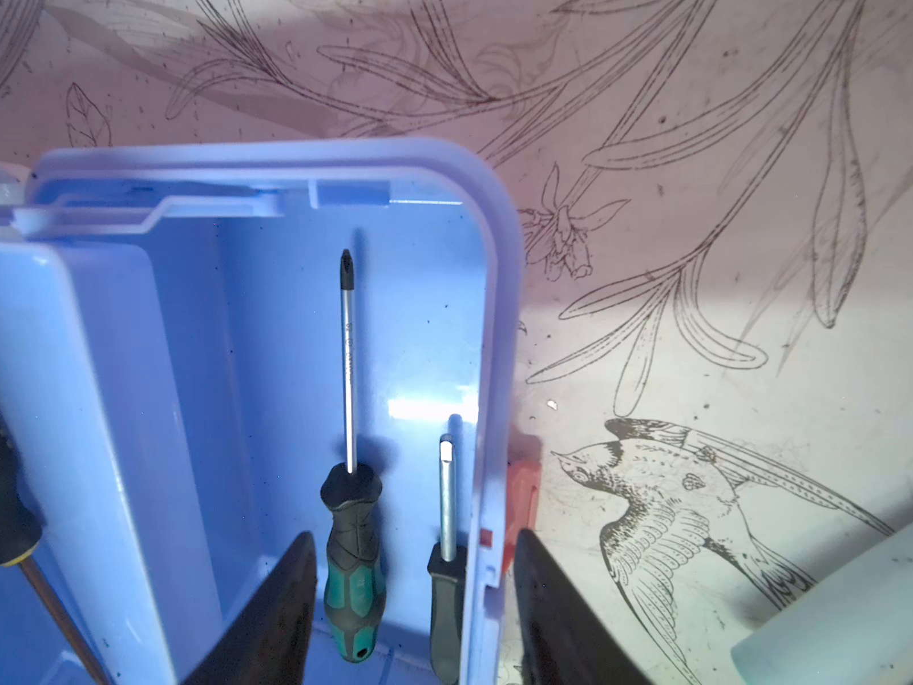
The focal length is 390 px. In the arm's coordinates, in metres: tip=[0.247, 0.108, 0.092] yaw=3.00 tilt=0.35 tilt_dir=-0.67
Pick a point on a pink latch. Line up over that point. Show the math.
Pink latch: at (521, 493)
Where the gripper would land: (474, 400)
Offset right in the image ~ 0.024 m
Offset up in the image ~ -0.035 m
Image right, in the arm's axes = (cos(yaw), sin(yaw)) = (cos(3.00), sin(3.00)) = (-0.990, 0.141)
Image up, in the arm's axes = (-sin(yaw), cos(yaw)) = (-0.141, -0.990)
Move = offset right * image right + offset up * image up = 0.024 * (-0.990, 0.141) + (-0.035) * (-0.141, -0.990) = (-0.019, 0.038) m
New position = tip + move = (0.247, 0.108) + (-0.019, 0.038) = (0.228, 0.146) m
Distance to move = sqrt((-0.019)**2 + 0.038**2) = 0.042 m
Already lined up (within 0.02 m)? 0.042 >= 0.02, so no
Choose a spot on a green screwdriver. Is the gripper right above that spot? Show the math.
Green screwdriver: at (354, 563)
Where the gripper would land: (474, 400)
Offset right in the image ~ -0.051 m
Offset up in the image ~ -0.079 m
Image right, in the arm's axes = (cos(yaw), sin(yaw)) = (cos(3.00), sin(3.00)) = (-0.990, 0.141)
Image up, in the arm's axes = (-sin(yaw), cos(yaw)) = (-0.141, -0.990)
Move = offset right * image right + offset up * image up = -0.051 * (-0.990, 0.141) + (-0.079) * (-0.141, -0.990) = (0.062, 0.071) m
New position = tip + move = (0.247, 0.108) + (0.062, 0.071) = (0.309, 0.179) m
Distance to move = sqrt(0.062**2 + 0.071**2) = 0.094 m
Lined up (within 0.02 m)? 0.094 >= 0.02, so no
